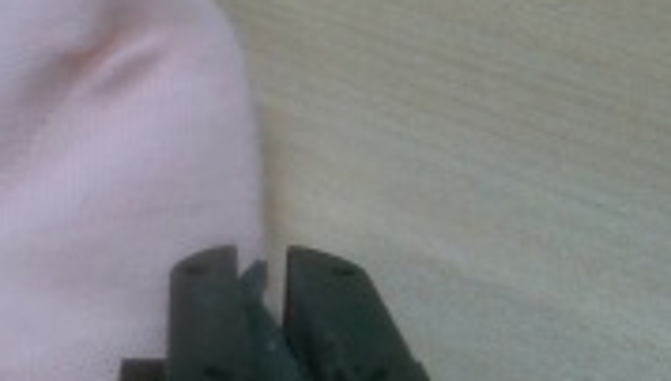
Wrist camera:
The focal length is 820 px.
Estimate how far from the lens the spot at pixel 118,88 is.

From the lens, the spot at pixel 118,88 is about 109 millimetres away.

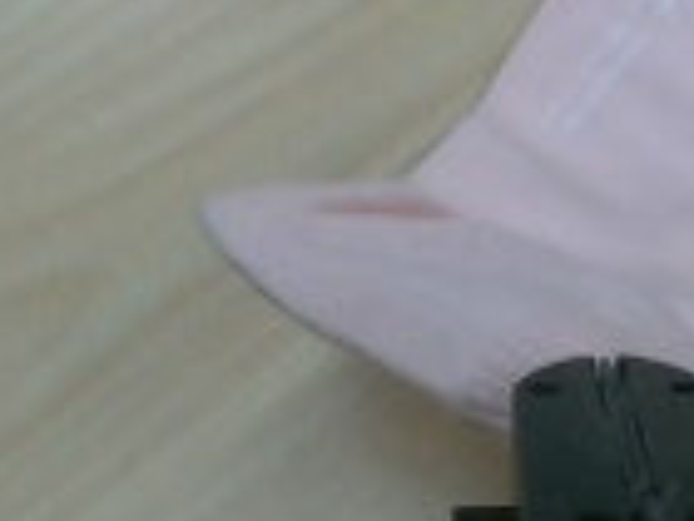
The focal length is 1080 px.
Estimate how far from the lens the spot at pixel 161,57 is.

From the lens, the spot at pixel 161,57 is about 224 millimetres away.

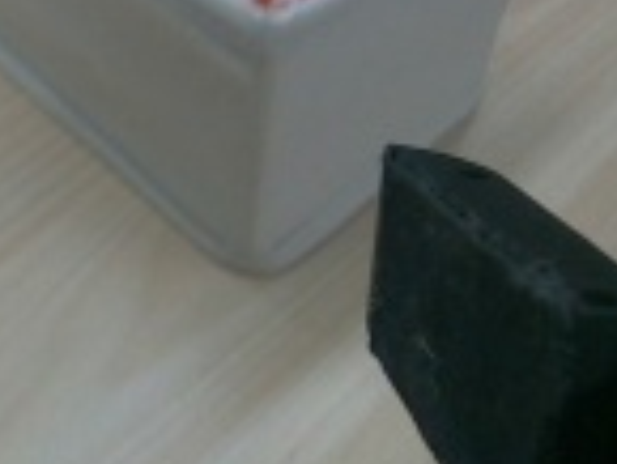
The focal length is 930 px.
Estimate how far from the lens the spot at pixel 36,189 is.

From the lens, the spot at pixel 36,189 is about 279 millimetres away.

